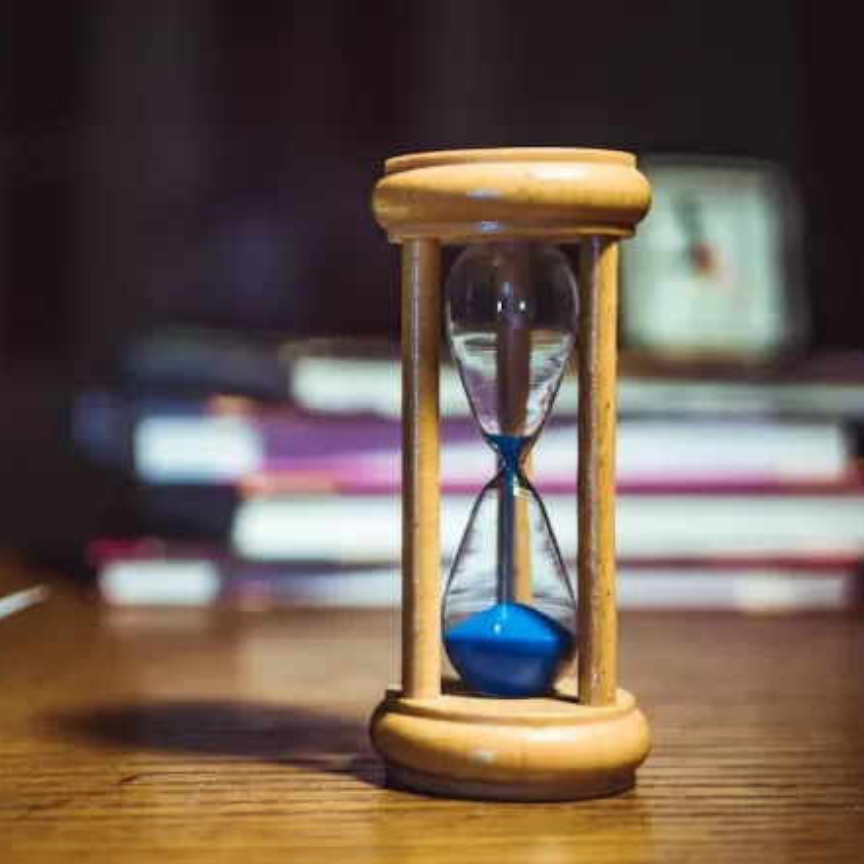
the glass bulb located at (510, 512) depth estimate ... 49.5cm
